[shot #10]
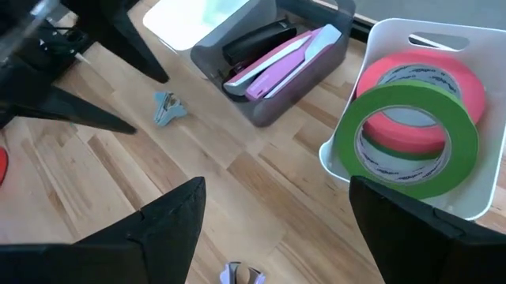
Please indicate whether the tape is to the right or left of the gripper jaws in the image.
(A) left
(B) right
(B) right

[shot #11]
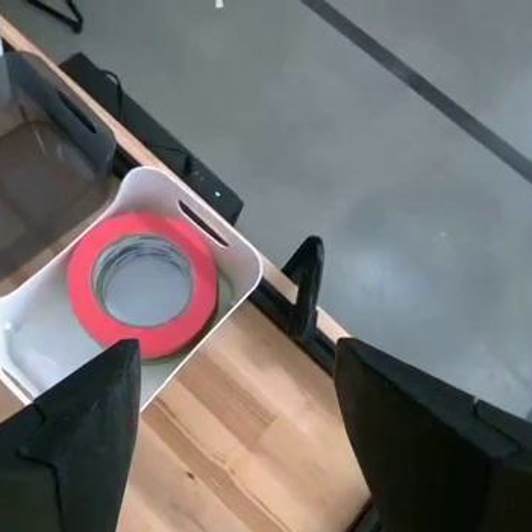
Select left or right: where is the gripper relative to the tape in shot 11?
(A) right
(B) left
(A) right

